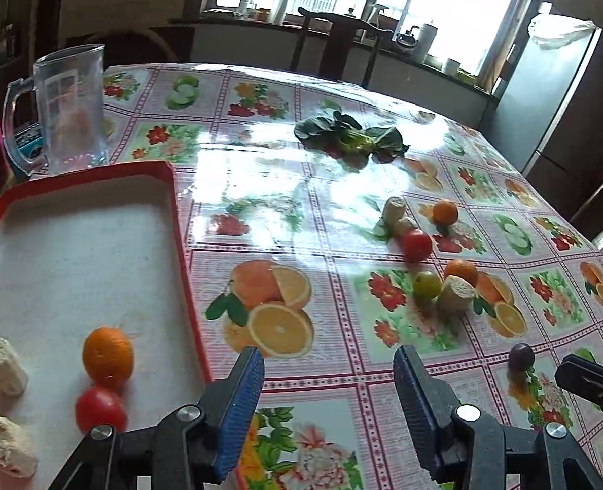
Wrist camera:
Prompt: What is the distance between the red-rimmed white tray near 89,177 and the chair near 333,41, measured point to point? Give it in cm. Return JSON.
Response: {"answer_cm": 141.7}

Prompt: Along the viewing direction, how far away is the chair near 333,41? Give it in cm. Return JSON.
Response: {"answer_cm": 128.1}

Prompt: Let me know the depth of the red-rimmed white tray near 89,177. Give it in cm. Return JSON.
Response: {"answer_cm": 26.3}

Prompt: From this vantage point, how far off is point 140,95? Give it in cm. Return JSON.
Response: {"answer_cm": 40.1}

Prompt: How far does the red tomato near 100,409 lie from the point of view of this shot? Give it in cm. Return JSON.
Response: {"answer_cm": 12.3}

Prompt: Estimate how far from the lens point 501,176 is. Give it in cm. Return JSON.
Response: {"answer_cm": 53.2}

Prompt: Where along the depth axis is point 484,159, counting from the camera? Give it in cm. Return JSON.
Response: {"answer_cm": 55.7}

